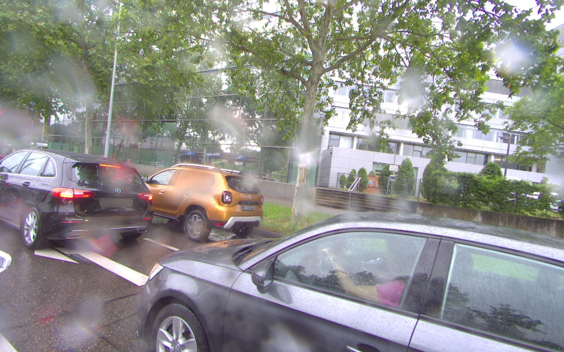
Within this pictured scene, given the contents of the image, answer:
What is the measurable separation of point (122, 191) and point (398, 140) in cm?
4494

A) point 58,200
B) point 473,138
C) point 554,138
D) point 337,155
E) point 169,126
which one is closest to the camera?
point 58,200

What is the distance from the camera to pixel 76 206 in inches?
176

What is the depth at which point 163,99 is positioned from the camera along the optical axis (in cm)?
1770

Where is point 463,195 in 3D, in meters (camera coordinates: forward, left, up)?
(15.22, -9.45, -0.58)

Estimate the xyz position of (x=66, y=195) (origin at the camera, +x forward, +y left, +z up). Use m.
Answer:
(4.33, 3.24, -0.16)

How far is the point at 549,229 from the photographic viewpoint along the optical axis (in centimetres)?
1327

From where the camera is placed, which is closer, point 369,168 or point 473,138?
point 369,168

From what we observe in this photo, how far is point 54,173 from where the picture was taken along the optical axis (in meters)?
4.50

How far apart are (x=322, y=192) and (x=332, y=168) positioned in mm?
17847

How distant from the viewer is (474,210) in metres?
14.8

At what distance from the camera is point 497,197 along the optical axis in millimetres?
14477

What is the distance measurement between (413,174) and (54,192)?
1997 centimetres

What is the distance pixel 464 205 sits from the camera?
50.4 feet

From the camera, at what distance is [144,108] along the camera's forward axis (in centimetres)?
1758

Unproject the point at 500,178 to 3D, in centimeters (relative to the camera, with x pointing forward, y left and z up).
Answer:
(1446, -1082, 24)

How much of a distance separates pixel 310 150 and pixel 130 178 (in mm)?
6105

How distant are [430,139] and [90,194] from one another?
9.37 meters

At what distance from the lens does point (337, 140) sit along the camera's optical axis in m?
45.0

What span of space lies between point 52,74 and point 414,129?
20588mm

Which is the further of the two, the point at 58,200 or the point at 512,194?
the point at 512,194

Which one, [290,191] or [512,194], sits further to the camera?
[290,191]

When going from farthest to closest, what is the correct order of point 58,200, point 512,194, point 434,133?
point 512,194, point 434,133, point 58,200
